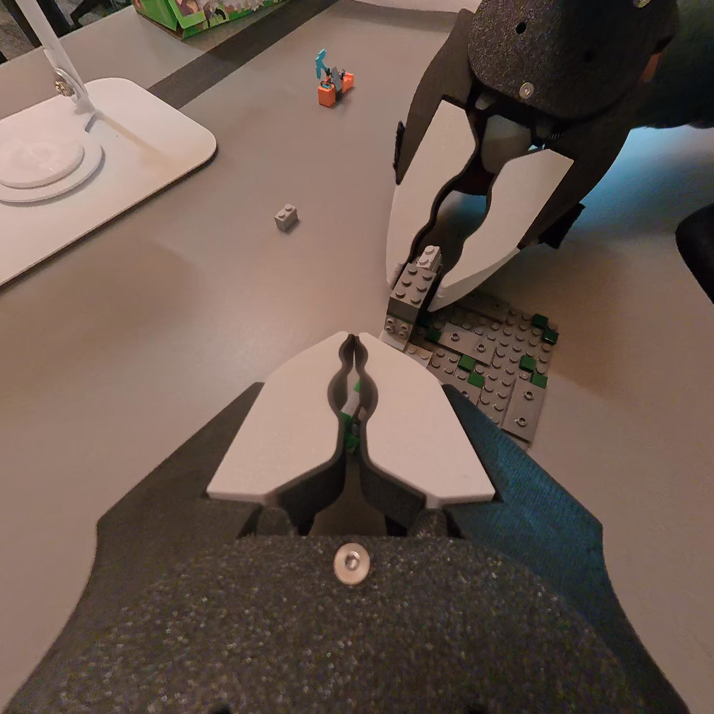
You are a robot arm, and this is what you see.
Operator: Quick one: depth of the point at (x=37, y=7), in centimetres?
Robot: 20.6
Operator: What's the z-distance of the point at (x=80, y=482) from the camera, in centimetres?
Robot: 15.0
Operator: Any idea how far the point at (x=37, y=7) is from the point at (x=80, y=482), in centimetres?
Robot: 31.8
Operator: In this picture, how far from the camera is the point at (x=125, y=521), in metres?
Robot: 0.057
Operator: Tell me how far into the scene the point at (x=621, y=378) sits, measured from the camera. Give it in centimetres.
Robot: 17.8
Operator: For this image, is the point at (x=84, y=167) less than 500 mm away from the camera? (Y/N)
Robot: Y
